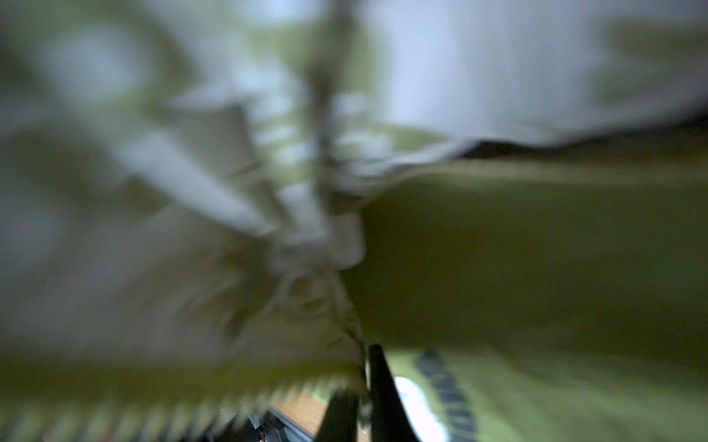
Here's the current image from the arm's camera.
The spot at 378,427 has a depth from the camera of 7.0 cm.
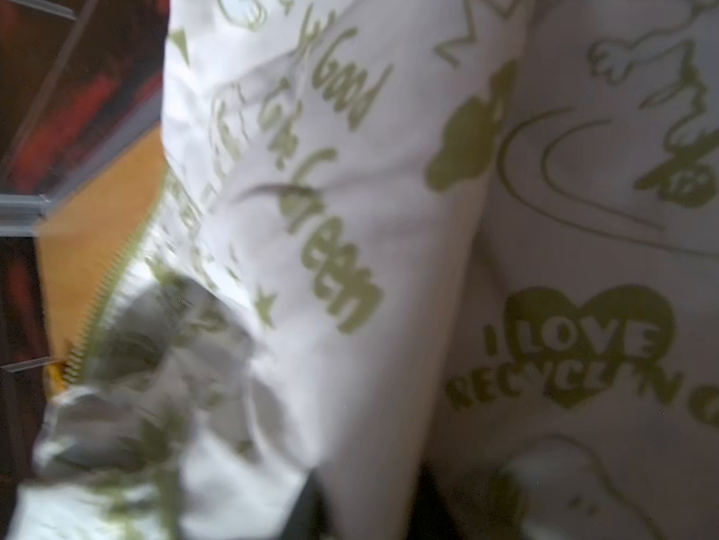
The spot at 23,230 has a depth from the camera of 50.5 cm.
